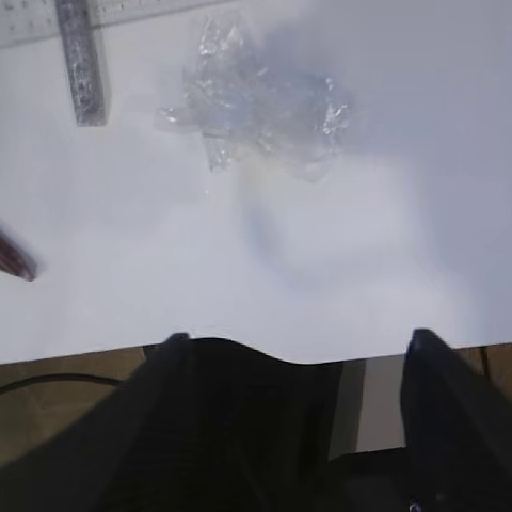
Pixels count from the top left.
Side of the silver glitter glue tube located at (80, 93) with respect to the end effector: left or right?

Left

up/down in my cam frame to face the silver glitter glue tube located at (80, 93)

Up

